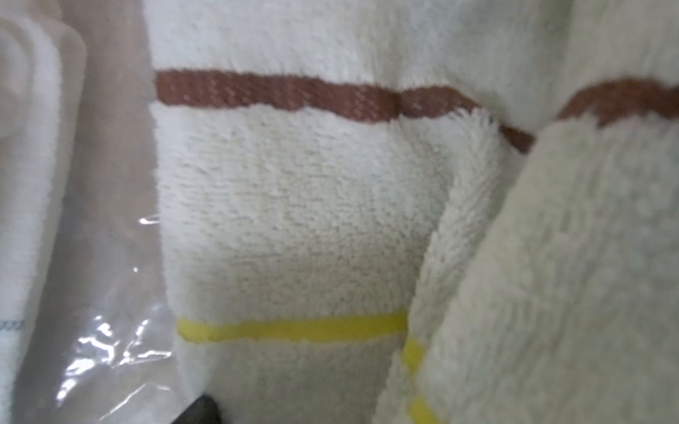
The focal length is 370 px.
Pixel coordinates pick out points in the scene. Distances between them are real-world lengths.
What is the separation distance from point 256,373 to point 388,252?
39 millimetres

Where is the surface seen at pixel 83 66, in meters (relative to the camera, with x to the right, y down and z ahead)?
(-0.061, -0.033, 0.095)

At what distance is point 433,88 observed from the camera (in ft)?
0.255

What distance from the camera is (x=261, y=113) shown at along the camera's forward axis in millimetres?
79

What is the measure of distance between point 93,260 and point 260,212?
5.2cm

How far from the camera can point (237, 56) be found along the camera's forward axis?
0.077 meters

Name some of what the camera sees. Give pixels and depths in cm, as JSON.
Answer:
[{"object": "cream towel", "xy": [303, 220], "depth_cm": 8.1}]

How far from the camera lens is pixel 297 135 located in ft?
0.261

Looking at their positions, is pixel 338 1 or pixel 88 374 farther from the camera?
pixel 88 374

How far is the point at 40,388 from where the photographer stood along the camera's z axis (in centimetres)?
10.4

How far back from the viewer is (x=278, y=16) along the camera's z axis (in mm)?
75

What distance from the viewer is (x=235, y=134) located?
0.079 meters

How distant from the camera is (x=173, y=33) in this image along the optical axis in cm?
7.7

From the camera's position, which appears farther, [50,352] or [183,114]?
[50,352]

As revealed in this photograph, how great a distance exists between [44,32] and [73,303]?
61mm

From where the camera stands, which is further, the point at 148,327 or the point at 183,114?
the point at 148,327

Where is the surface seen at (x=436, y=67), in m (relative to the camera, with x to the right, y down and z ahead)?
(0.022, -0.030, 0.078)

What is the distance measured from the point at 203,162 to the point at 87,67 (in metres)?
0.043
